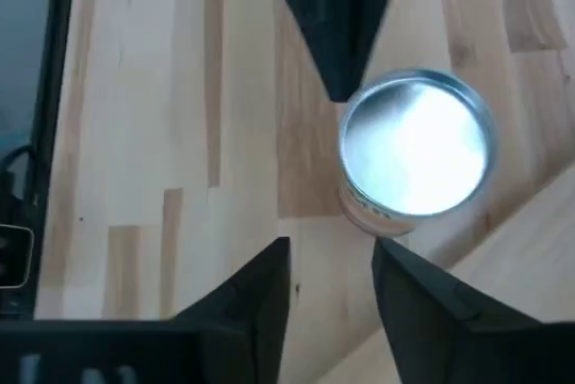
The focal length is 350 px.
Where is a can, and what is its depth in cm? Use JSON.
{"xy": [414, 144], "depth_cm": 14.6}
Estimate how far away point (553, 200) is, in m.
0.191
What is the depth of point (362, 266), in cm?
23.6
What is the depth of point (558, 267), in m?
0.183
